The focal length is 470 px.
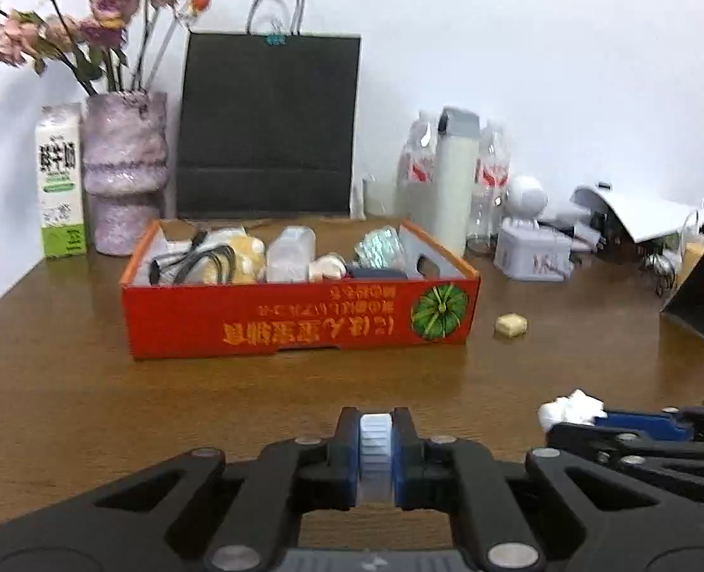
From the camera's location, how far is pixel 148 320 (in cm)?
36.6

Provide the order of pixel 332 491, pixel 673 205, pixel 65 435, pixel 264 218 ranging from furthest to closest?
1. pixel 673 205
2. pixel 264 218
3. pixel 65 435
4. pixel 332 491

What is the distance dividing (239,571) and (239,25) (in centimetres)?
75.4

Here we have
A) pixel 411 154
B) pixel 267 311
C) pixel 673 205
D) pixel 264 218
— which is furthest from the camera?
pixel 673 205

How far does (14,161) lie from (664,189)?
4.283 ft

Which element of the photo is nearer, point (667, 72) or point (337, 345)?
point (337, 345)

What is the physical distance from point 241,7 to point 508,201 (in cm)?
55.7

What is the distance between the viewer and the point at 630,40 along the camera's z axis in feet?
2.471

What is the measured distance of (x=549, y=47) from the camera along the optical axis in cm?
73.9

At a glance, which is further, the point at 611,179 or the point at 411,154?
the point at 611,179

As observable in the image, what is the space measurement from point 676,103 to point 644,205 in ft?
0.959

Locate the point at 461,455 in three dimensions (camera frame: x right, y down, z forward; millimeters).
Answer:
(23, 36, 94)

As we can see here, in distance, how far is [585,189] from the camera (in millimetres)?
806

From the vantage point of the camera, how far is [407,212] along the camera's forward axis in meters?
0.762

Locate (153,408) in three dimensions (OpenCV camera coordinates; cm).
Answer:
(-14.8, 8.9, 32.2)

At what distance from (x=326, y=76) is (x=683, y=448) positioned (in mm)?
608

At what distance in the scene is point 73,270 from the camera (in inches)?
22.62

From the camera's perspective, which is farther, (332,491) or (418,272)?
(418,272)

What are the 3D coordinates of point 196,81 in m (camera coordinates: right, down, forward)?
(-0.213, -0.277, 0.578)

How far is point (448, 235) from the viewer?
0.692 m

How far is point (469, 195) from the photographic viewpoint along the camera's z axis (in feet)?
2.223

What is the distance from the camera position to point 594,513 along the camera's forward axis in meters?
0.063

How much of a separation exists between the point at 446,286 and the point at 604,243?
23.65 inches
